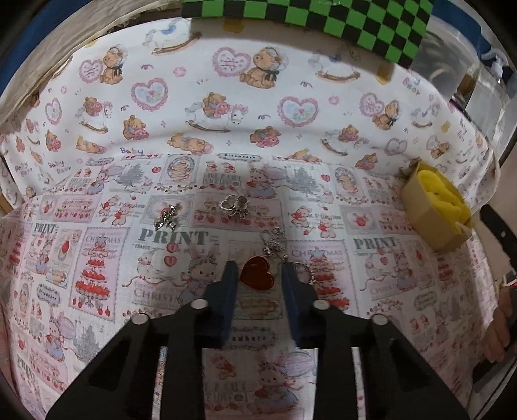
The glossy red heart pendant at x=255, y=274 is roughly 0.9in across.
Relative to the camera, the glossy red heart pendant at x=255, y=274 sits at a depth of 5.0in.
